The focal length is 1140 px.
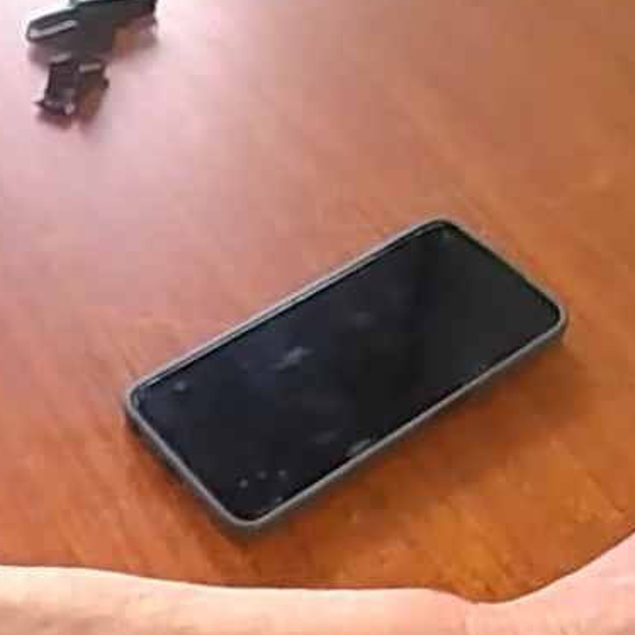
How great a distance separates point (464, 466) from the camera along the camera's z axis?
1.342ft

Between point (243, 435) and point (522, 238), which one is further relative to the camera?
point (522, 238)

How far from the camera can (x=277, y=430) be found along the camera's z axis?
1.320ft

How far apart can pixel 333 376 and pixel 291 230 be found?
0.09 m

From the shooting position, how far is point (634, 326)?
46.7 cm

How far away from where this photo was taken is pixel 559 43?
1.939ft

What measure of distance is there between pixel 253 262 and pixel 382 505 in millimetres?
127

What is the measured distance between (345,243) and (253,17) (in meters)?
0.17

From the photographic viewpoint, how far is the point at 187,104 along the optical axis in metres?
0.56

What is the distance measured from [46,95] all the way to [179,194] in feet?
0.30

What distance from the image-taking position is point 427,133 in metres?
0.54

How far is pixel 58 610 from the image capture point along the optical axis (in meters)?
0.30

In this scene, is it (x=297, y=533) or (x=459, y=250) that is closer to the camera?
(x=297, y=533)

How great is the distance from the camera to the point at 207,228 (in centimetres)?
48.8

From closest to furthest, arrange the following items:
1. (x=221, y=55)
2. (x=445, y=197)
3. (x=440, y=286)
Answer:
(x=440, y=286) < (x=445, y=197) < (x=221, y=55)

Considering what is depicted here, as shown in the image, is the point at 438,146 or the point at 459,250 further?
the point at 438,146

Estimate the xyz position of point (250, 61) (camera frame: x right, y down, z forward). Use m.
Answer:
(-0.033, -0.124, 0.580)

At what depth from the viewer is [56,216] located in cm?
49.0

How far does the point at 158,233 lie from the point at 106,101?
0.10 meters

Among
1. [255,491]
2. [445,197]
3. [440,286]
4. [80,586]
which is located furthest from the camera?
[445,197]

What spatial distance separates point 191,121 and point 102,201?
0.07 meters

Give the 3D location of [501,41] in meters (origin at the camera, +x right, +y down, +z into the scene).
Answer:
(0.091, -0.135, 0.588)

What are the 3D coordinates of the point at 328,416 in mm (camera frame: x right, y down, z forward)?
(4, 36, 409)
